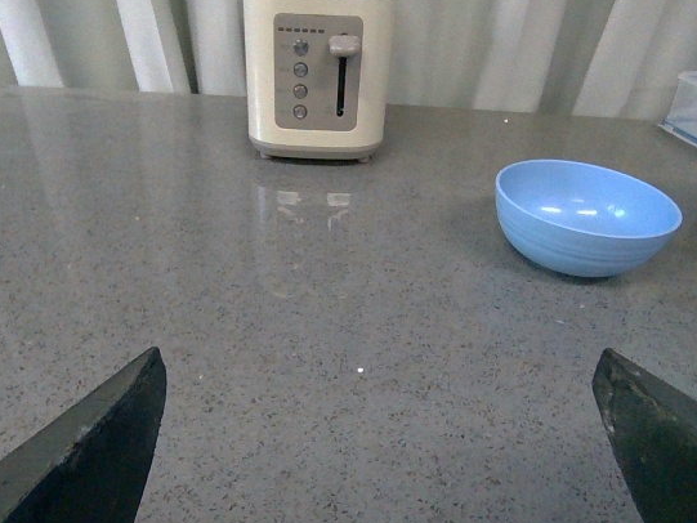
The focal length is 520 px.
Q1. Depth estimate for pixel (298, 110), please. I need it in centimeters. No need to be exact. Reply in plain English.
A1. Roughly 53 cm.

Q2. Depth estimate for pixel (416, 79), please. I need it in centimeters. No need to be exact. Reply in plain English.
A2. Roughly 75 cm.

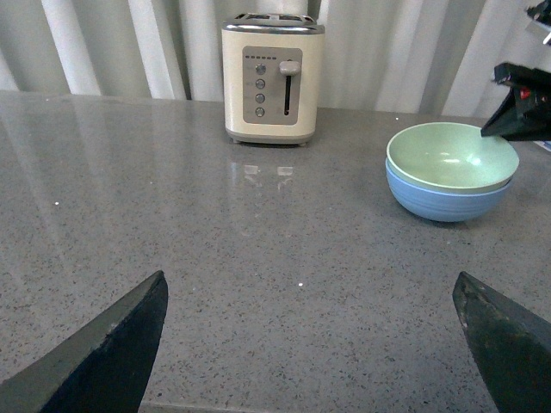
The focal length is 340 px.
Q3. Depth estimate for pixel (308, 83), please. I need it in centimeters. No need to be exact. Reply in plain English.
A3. Roughly 51 cm.

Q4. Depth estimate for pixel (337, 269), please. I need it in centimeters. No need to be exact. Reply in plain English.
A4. Roughly 33 cm.

